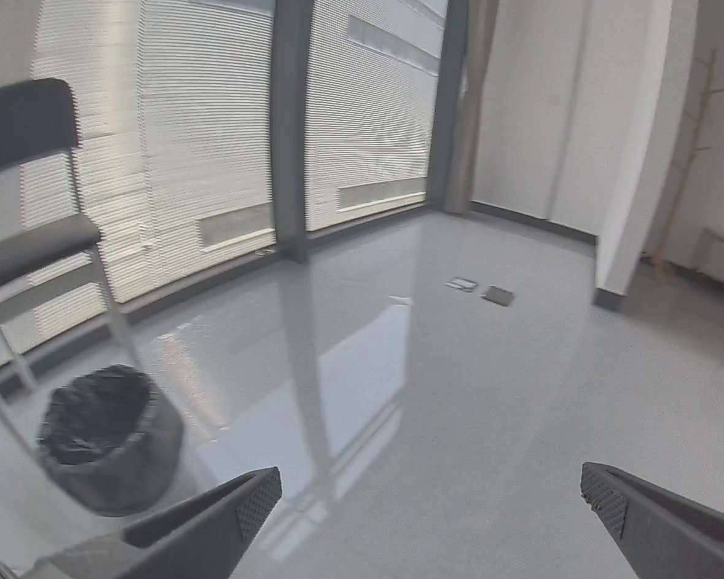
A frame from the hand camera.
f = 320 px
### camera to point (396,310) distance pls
Around 116.4 centimeters.

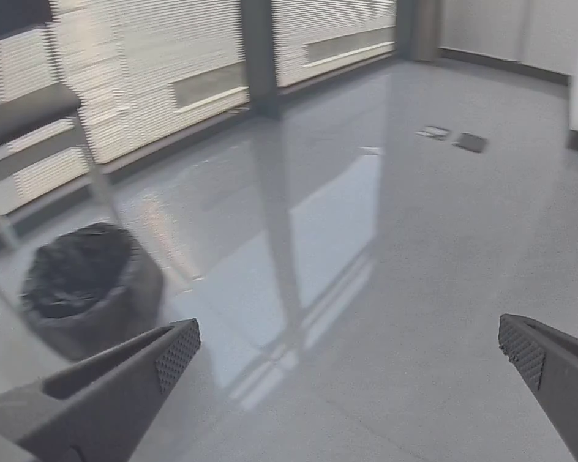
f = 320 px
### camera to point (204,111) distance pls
Around 134.3 centimeters.

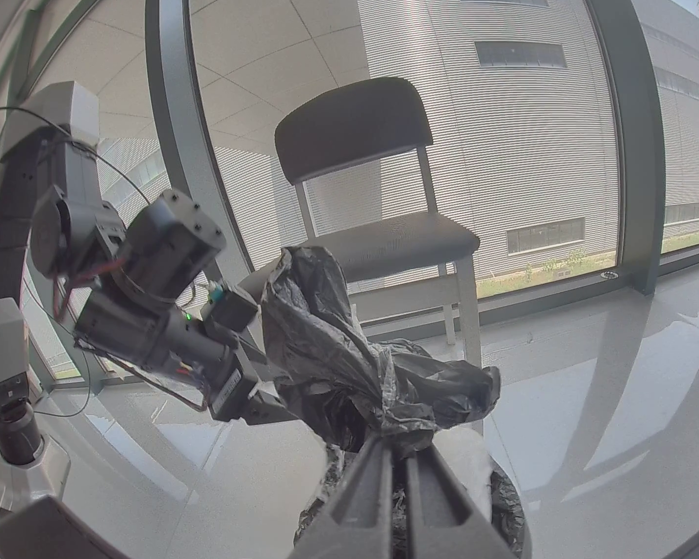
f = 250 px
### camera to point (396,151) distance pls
Around 58.5 centimeters.

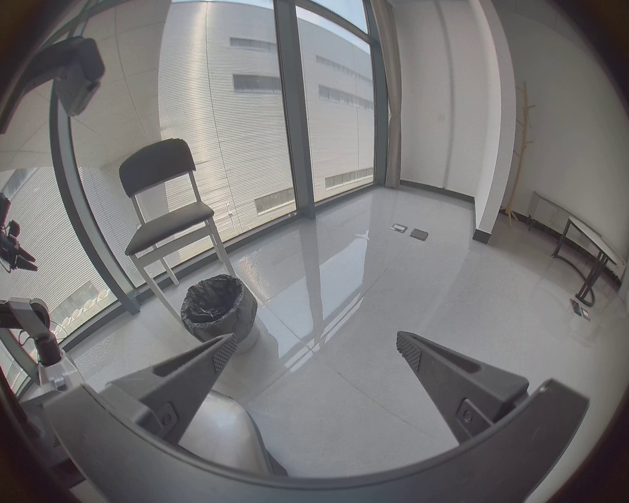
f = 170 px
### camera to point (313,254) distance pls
Around 105.9 centimeters.

